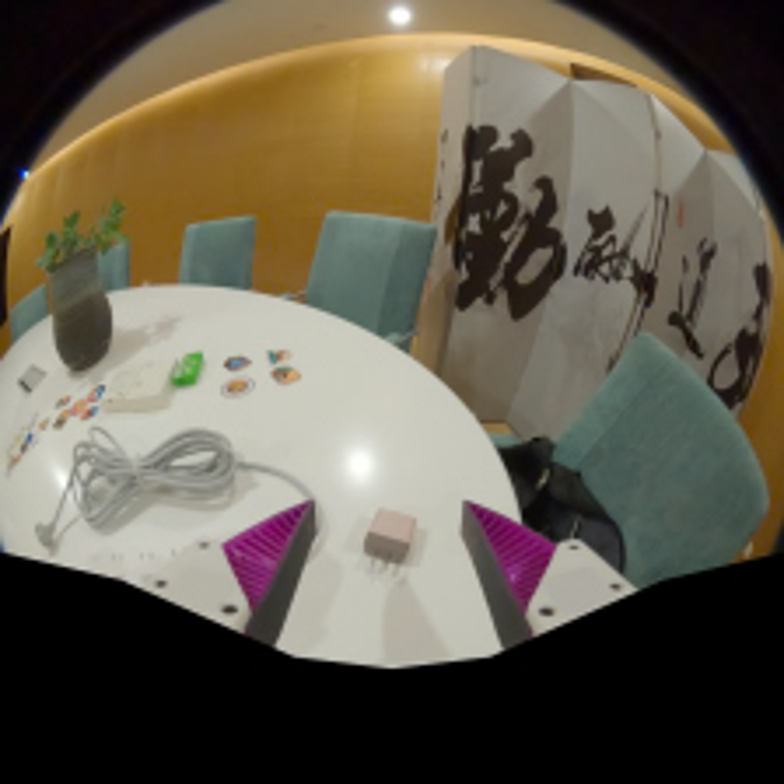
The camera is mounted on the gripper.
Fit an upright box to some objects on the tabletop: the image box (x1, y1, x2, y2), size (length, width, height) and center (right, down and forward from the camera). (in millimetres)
1. beige power adapter: [364, 508, 416, 564], [40, 38, 34], [-1, 137, 268] mm

